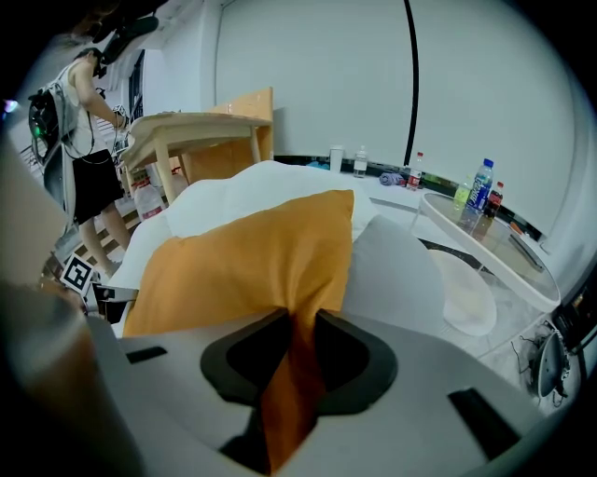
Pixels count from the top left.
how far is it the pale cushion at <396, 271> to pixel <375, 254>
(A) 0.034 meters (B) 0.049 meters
(B)

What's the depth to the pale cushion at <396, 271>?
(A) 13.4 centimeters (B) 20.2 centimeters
(B)

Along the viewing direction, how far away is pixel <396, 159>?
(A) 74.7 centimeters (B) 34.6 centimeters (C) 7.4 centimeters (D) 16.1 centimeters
(A)

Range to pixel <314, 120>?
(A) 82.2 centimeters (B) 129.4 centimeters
(A)

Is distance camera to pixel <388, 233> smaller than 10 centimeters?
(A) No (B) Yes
(A)

